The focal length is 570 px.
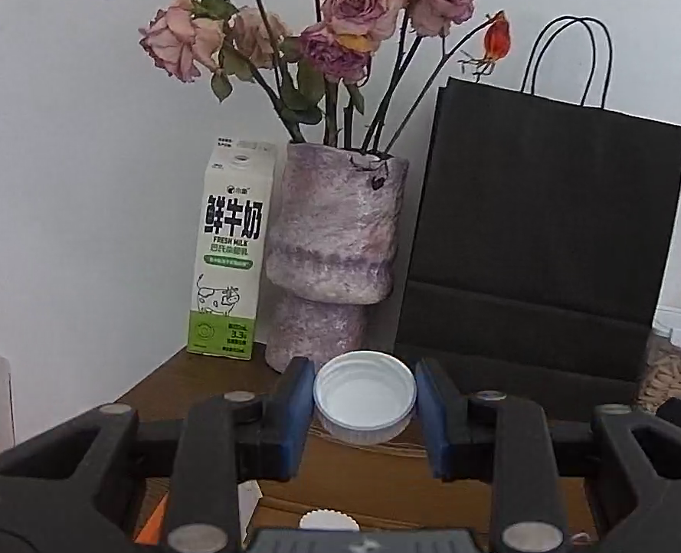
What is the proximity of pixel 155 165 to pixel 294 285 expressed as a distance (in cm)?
27.4

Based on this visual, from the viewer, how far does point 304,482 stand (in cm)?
36.5

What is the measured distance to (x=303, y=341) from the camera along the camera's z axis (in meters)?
0.591

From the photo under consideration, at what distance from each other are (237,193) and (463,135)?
0.237 m

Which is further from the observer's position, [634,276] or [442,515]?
[634,276]

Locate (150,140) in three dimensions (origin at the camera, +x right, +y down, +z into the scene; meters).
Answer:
(-0.244, -0.170, 0.689)

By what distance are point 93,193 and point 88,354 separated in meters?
0.230

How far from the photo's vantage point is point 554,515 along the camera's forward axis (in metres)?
0.065

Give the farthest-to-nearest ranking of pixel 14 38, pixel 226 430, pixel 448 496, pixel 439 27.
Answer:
pixel 14 38 → pixel 439 27 → pixel 448 496 → pixel 226 430

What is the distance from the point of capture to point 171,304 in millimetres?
726

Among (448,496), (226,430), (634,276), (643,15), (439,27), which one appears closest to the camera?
(226,430)

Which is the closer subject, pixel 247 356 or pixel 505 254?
pixel 505 254

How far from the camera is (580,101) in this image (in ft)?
1.908

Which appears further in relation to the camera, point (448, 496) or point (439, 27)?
point (439, 27)

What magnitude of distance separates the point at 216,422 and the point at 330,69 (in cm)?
41.4

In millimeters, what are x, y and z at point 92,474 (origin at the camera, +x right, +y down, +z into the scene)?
(-36, 29, 74)

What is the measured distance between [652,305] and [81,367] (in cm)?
74.4

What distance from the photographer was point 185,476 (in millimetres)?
76

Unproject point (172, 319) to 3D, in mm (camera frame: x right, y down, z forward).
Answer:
(-220, 59, 730)

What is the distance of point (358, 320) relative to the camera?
0.596 meters

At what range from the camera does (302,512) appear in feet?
1.198

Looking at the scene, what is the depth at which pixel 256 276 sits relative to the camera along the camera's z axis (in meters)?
0.604

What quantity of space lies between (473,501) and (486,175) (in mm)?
310
